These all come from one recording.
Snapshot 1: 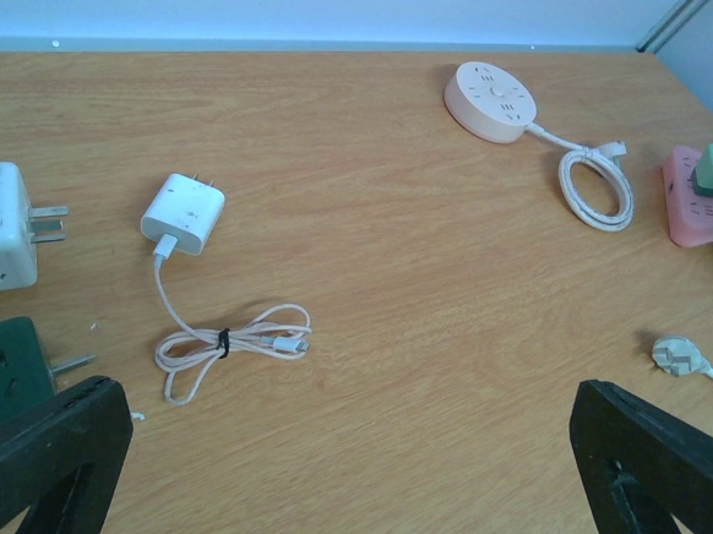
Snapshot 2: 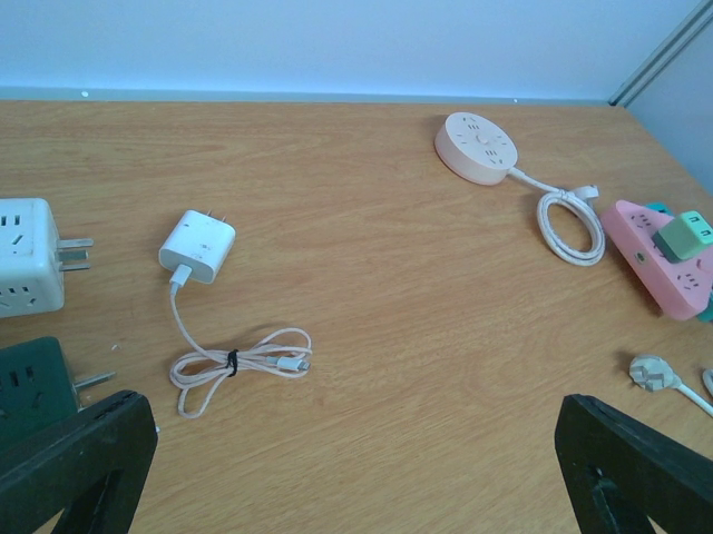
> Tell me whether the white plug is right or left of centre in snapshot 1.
left
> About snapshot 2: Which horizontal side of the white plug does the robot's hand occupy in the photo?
right
